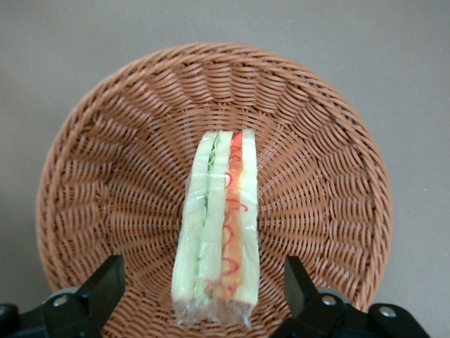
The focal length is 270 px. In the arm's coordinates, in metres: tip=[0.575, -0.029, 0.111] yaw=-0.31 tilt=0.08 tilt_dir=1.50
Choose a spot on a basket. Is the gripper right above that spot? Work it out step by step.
Basket: at (91, 176)
Where the gripper would land: (206, 260)
Error right in the picture ~ -0.113 m
Error up in the picture ~ 0.042 m
Picture right, in the arm's axes = (cos(yaw), sin(yaw)) = (cos(-0.31), sin(-0.31)) = (0.952, -0.305)
Picture up, in the arm's axes = (-sin(yaw), cos(yaw)) = (0.305, 0.952)
Move = error right * picture right + error up * picture up = -0.113 * (0.952, -0.305) + 0.042 * (0.305, 0.952) = (-0.095, 0.074) m
New position = tip + move = (0.575, -0.029) + (-0.095, 0.074) = (0.480, 0.045) m
Length of the move = sqrt((-0.095)**2 + 0.074**2) = 0.120 m
Lined up (within 0.02 m)? 0.120 >= 0.02, so no
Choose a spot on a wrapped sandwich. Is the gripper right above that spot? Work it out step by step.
Wrapped sandwich: at (219, 225)
Where the gripper would land: (206, 260)
Error right in the picture ~ 0.008 m
Error up in the picture ~ 0.018 m
Picture right, in the arm's axes = (cos(yaw), sin(yaw)) = (cos(-0.31), sin(-0.31)) = (0.952, -0.305)
Picture up, in the arm's axes = (-sin(yaw), cos(yaw)) = (0.305, 0.952)
Move = error right * picture right + error up * picture up = 0.008 * (0.952, -0.305) + 0.018 * (0.305, 0.952) = (0.013, 0.015) m
New position = tip + move = (0.575, -0.029) + (0.013, 0.015) = (0.588, -0.014) m
Length of the move = sqrt(0.013**2 + 0.015**2) = 0.01985 m
Lined up (within 0.02 m)? 0.01985 < 0.02, so yes
